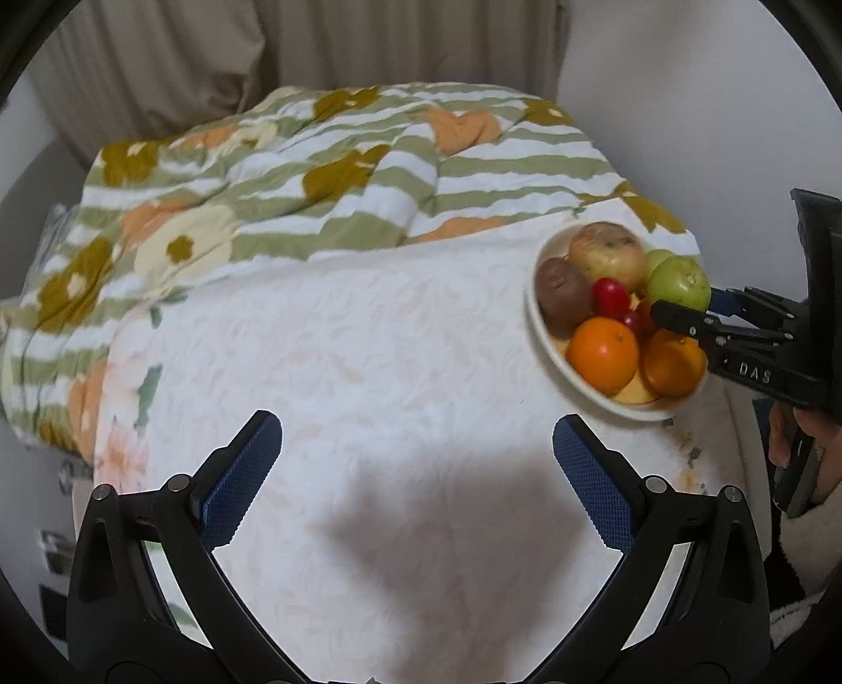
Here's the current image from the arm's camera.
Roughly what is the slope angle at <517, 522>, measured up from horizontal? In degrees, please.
0
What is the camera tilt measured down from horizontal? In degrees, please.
64
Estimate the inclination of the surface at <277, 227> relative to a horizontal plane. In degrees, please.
3
